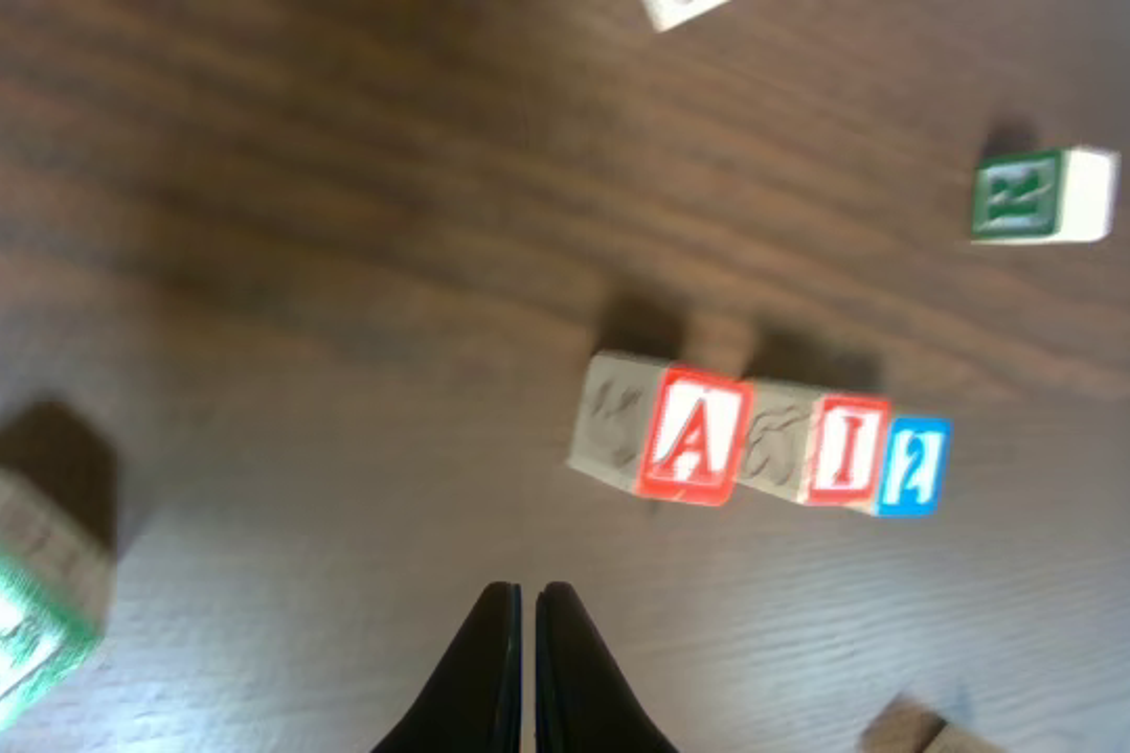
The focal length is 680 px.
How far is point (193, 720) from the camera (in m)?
0.144
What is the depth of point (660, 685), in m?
0.208
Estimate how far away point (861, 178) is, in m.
0.220
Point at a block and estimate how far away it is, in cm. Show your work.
Location: (1047, 189)
Endpoints: (1045, 151), (1045, 241)
Size in pixels = 241 - 151 = 90 px
Actual size: about 3.0 cm
Depth = focal length * actual size / size in pixels = 680 * 3.0 / 90 = 22.7 cm
